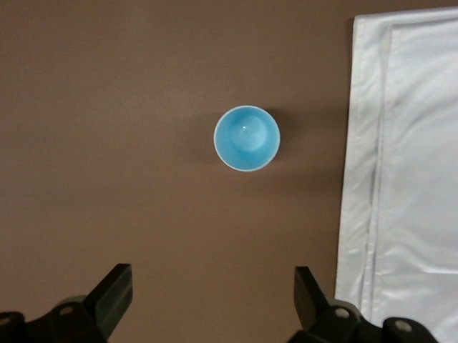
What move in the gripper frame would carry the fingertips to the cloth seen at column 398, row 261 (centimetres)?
Right by 26.6 cm / down by 9.3 cm / forward by 25.1 cm.
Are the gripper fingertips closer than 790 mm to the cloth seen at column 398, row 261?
Yes
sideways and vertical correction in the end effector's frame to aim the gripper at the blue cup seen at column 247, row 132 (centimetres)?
Right by 3.3 cm / up by 10.2 cm.
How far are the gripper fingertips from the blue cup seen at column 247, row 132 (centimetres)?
About 26.7 cm.
